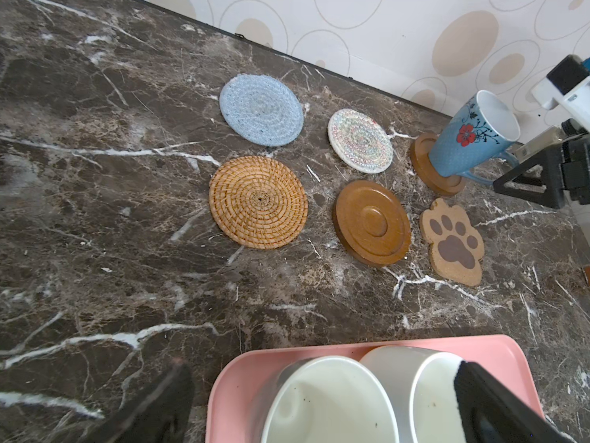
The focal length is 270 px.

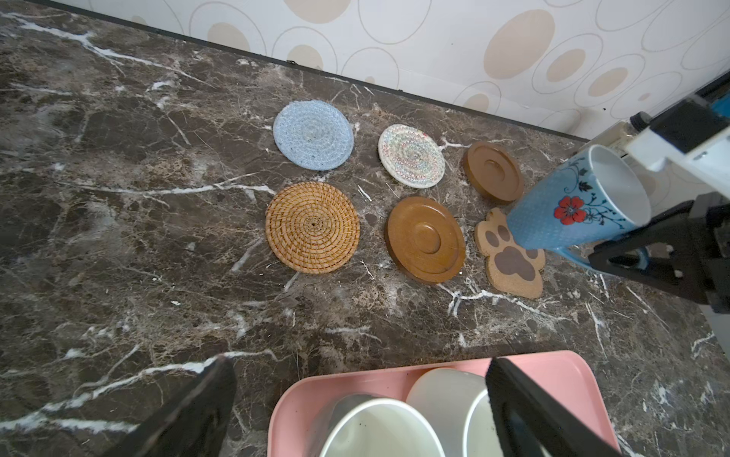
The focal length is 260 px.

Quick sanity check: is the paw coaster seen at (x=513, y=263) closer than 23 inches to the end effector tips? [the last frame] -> Yes.
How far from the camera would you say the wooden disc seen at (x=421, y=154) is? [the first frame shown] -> 17.1 inches.
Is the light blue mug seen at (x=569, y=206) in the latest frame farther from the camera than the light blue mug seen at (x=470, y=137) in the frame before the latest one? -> No.
